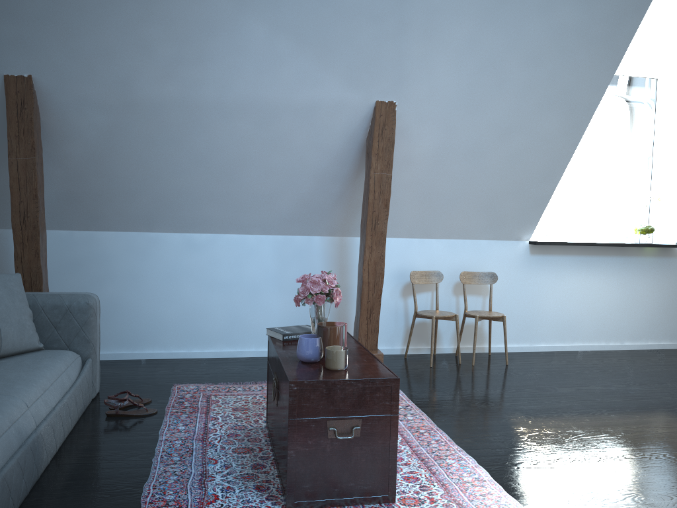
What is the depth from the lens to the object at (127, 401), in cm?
331.7
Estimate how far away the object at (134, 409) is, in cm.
317.0
